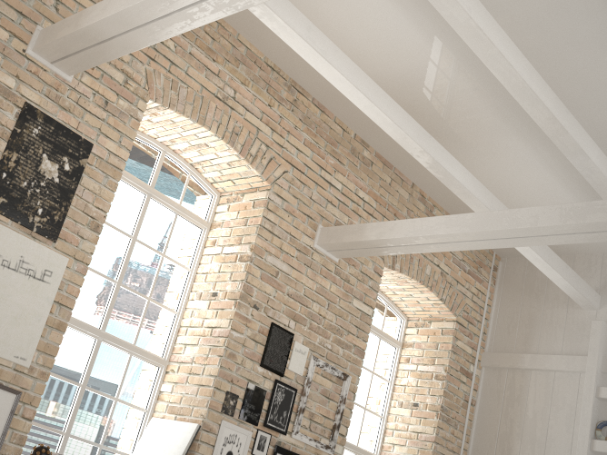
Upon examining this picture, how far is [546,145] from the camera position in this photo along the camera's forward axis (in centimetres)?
743

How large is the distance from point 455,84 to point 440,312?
10.4 feet

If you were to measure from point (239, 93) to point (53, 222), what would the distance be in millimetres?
2161

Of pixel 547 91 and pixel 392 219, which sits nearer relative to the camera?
pixel 547 91

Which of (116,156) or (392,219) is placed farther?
(392,219)

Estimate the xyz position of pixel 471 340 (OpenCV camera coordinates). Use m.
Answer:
(1.90, 1.28, 9.35)

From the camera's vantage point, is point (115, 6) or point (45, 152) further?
point (45, 152)

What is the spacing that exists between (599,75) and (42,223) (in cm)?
429

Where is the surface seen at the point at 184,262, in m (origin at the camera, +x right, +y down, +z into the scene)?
(-1.06, 0.31, 7.17)

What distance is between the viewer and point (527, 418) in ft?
29.2

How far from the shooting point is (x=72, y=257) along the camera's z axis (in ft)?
18.1

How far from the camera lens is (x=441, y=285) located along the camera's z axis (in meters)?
8.96

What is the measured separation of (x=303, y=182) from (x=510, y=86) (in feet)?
7.76

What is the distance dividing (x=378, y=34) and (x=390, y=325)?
3962 mm

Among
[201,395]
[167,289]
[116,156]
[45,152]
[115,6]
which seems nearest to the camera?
[115,6]

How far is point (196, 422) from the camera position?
6.34 m

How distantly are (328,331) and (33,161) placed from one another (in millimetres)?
3281

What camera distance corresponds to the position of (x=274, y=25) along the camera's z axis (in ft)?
18.1

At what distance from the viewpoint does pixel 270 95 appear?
7154 mm

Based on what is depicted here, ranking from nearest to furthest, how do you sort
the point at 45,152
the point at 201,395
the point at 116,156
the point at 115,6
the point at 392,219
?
the point at 115,6 < the point at 45,152 < the point at 116,156 < the point at 201,395 < the point at 392,219

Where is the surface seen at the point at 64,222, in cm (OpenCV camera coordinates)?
(-164, -3, 549)

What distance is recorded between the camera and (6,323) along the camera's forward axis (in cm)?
509

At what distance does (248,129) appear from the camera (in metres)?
6.91
